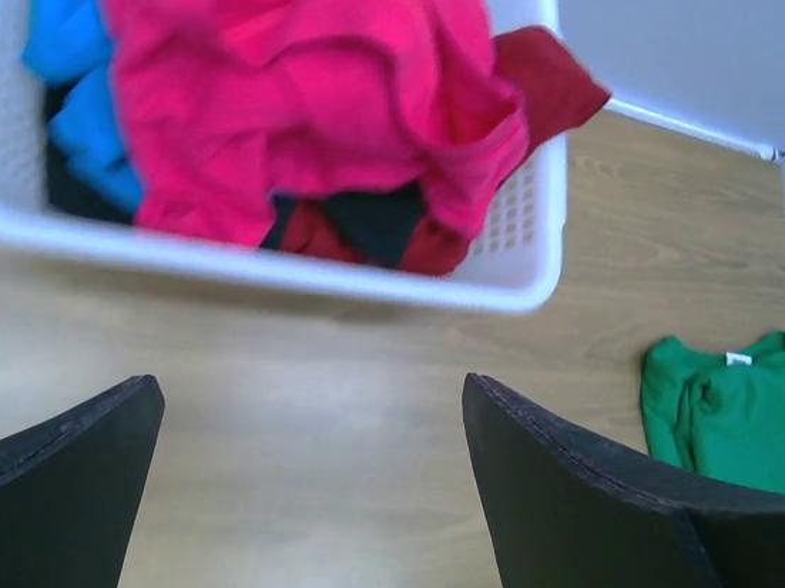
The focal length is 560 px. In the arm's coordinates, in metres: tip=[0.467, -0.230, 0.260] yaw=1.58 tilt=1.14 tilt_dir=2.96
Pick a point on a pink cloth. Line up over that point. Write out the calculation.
Pink cloth: at (308, 86)
Going straight down, the gripper lands at: (188, 420)
Error right in the image ≈ 0.027 m
Error up in the image ≈ 0.150 m
Image right, in the arm's axes = (cos(yaw), sin(yaw)) = (cos(1.58), sin(1.58)) = (-0.009, 1.000)
Image up, in the arm's axes = (-sin(yaw), cos(yaw)) = (-1.000, -0.009)
Move = error right × image right + error up × image up = 0.027 × (-0.009, 1.000) + 0.150 × (-1.000, -0.009) = (-0.150, 0.026) m
New position = tip + move = (0.467, -0.230) + (-0.150, 0.026) = (0.317, -0.204) m
Distance to move = √((-0.150)² + 0.026²) = 0.152 m
Lined up already (within 0.02 m)? 0.152 ≥ 0.02, so no
